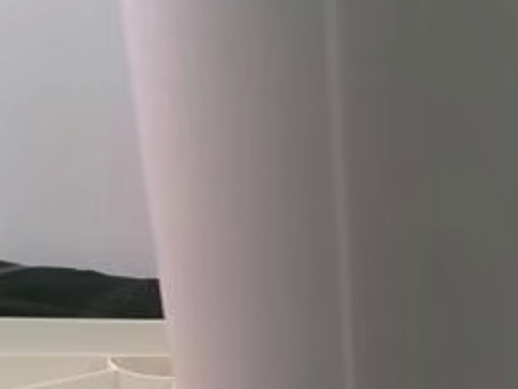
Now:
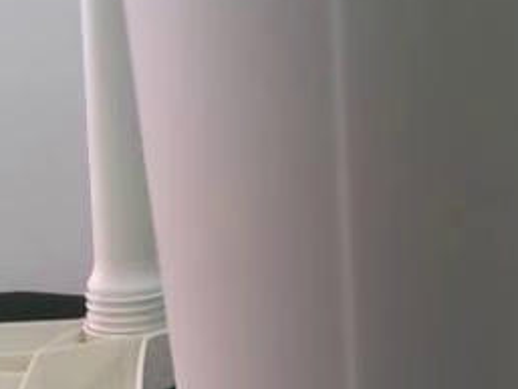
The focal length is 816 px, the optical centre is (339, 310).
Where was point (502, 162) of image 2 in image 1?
out of view
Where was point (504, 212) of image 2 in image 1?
out of view
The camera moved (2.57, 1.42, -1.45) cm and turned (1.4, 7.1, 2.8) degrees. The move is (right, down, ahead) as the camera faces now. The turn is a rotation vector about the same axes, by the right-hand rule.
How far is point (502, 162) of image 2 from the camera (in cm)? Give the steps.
In image 1: out of view, so can't triangulate
Depth ≈ 4.9 cm
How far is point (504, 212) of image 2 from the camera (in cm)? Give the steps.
In image 1: out of view, so can't triangulate
Depth ≈ 5.1 cm
